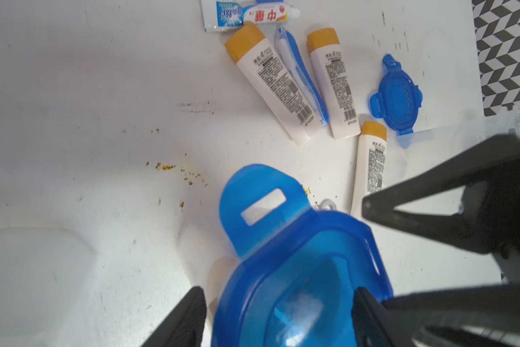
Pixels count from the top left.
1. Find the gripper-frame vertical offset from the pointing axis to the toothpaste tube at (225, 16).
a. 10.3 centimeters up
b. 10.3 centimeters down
a.
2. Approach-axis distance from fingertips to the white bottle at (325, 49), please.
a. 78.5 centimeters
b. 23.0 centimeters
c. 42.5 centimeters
b.
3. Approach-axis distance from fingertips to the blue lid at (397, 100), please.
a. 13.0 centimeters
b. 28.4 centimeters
b.
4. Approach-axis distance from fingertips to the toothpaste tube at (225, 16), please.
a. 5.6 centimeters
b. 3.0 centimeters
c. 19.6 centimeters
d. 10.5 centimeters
c.
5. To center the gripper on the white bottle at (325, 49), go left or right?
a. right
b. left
a.
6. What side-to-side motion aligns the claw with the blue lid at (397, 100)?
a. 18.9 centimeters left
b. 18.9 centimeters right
b.
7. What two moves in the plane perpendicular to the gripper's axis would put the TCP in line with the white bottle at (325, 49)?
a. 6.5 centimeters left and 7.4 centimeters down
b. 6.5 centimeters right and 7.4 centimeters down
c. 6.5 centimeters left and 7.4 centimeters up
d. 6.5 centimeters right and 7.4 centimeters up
d.
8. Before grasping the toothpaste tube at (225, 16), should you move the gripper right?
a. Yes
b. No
b.
